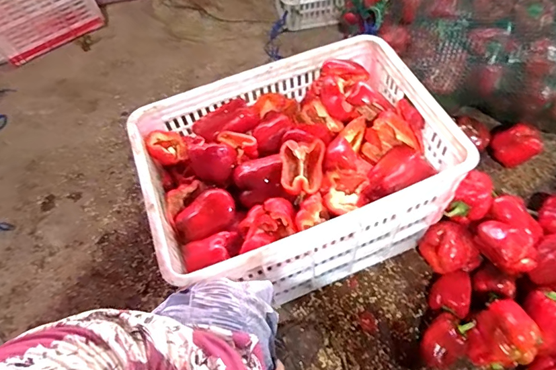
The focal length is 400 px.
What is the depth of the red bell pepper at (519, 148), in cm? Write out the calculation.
Edge pixels: (491, 154), (541, 135)
Physical size ≈ 12.3 cm
Size in pixels = √((541 − 491)² + (154 − 135)²) = 53 px
Depth = focal length × physical size / size in pixels = 400 × 12.3 / 53 = 92.8 cm
